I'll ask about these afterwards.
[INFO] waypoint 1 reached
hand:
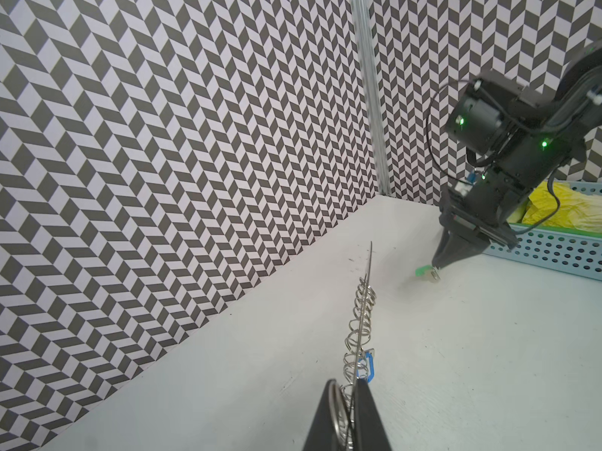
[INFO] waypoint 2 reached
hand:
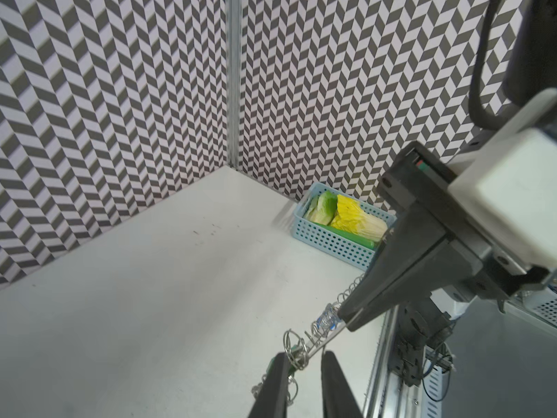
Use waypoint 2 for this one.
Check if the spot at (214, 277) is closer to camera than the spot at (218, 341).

No.

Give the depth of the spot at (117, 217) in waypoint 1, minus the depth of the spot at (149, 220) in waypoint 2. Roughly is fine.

-20 cm.

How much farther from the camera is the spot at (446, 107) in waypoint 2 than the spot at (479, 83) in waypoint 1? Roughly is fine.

28 cm.

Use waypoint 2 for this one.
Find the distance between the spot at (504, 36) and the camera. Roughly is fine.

44 cm.

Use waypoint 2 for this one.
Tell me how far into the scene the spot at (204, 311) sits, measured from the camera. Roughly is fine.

50 cm.

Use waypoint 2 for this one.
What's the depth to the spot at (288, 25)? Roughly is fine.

62 cm.

